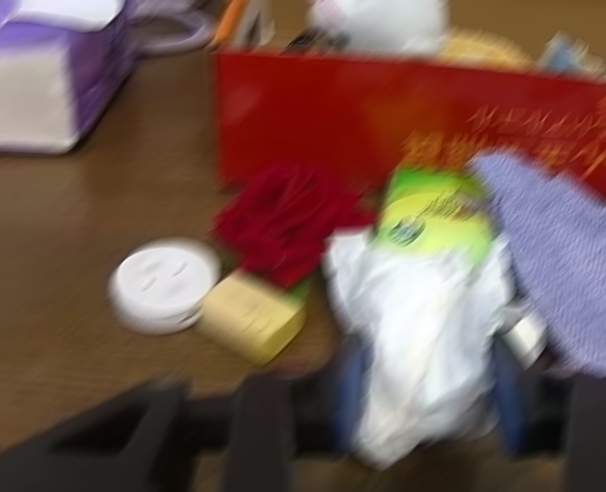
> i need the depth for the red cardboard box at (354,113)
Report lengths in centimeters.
I'd say 25.7 centimeters.
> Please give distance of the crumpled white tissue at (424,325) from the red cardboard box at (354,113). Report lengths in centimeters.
Around 13.7 centimeters.
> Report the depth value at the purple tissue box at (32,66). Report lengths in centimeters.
I'd say 28.1 centimeters.
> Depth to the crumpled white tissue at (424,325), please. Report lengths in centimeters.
The camera is 14.5 centimeters from the crumpled white tissue at (424,325).
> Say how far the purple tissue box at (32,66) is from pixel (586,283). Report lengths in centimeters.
Somewhere around 28.9 centimeters.
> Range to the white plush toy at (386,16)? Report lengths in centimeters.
I'd estimate 24.1 centimeters.
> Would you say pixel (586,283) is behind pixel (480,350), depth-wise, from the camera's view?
yep
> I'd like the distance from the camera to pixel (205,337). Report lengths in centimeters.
It's 20.8 centimeters away.
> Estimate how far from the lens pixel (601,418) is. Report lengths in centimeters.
Pixel (601,418) sits about 7.9 centimeters away.
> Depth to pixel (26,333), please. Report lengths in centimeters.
The camera is 20.6 centimeters from pixel (26,333).
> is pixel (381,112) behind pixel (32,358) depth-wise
yep
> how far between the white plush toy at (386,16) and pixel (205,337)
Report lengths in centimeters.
I get 15.3 centimeters.
